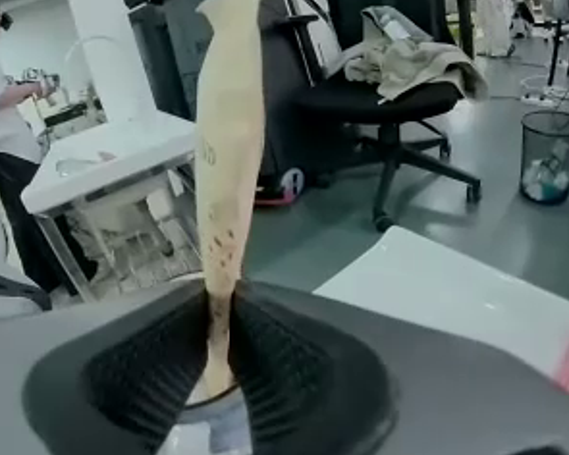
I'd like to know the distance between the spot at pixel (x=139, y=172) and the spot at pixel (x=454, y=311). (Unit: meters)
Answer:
They're about 0.695 meters apart.
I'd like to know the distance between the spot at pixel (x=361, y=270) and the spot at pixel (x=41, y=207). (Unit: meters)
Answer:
They're about 0.681 meters apart.
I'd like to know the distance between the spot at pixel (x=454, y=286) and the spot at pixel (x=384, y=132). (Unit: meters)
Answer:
They're about 0.901 meters apart.
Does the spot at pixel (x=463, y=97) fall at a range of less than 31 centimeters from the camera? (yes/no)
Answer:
no
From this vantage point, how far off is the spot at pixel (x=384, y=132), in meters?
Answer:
It's about 1.015 meters away.
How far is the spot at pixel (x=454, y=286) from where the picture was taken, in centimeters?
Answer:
Close to 23.2 centimeters.
